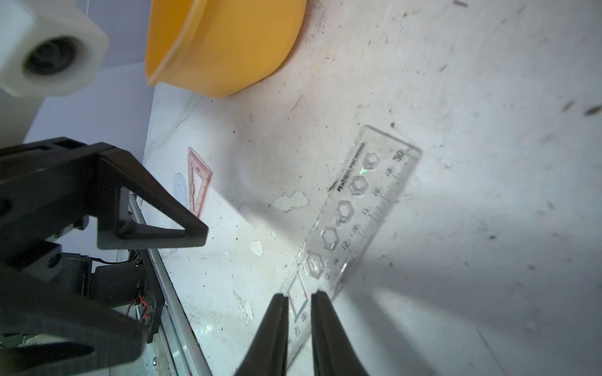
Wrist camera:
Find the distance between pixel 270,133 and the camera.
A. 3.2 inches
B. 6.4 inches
B
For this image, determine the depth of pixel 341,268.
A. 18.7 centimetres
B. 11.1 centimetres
B
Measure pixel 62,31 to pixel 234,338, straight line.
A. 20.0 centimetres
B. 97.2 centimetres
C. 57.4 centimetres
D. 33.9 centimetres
A
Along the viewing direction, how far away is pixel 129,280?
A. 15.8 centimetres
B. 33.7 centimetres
B
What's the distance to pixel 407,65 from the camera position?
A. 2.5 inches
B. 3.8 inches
B
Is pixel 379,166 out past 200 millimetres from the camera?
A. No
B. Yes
A
